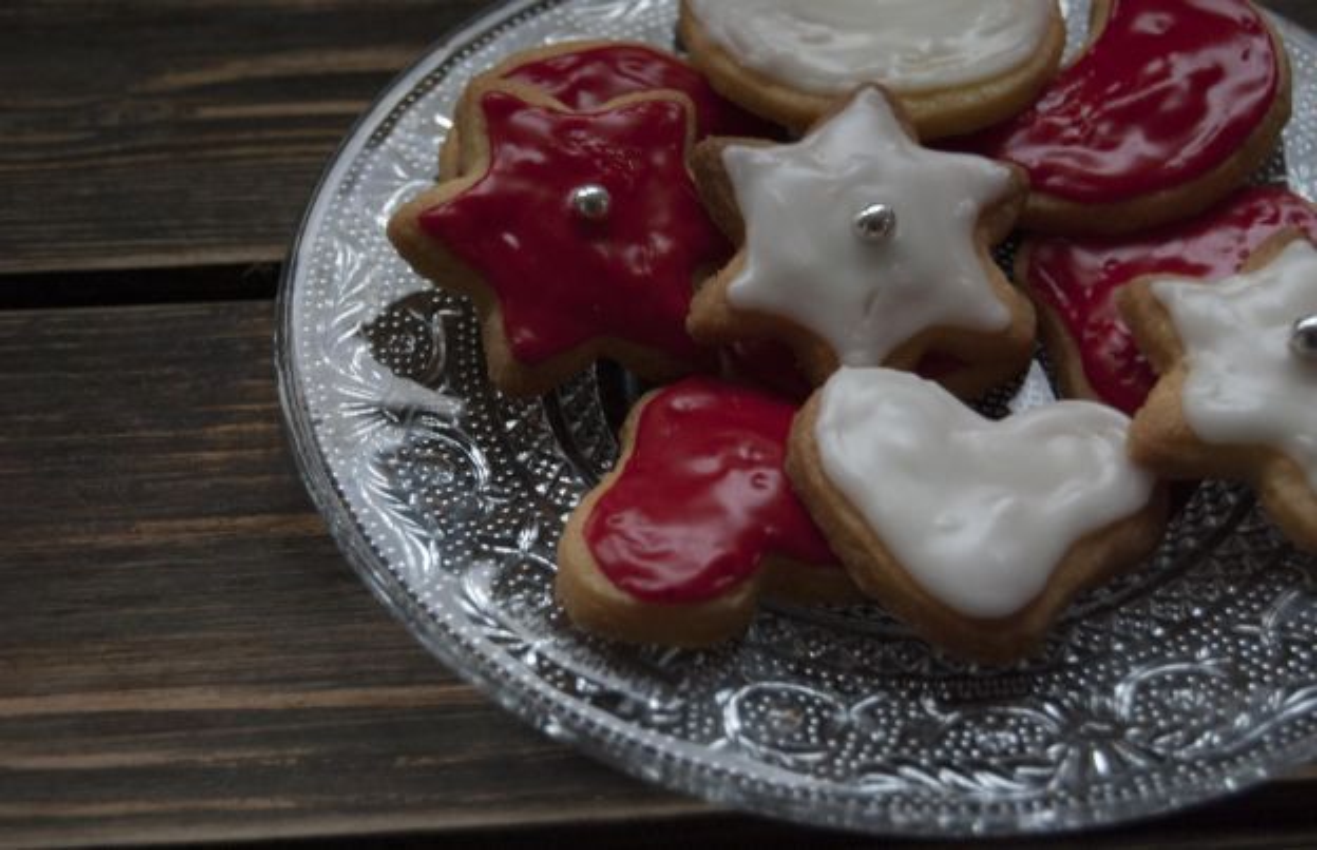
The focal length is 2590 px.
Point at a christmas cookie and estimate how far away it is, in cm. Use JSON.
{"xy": [969, 505], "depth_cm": 37.8}
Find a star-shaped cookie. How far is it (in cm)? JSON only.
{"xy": [866, 247], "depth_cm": 40.2}
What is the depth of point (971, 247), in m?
0.408
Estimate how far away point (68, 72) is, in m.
0.494
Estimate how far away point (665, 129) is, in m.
0.416
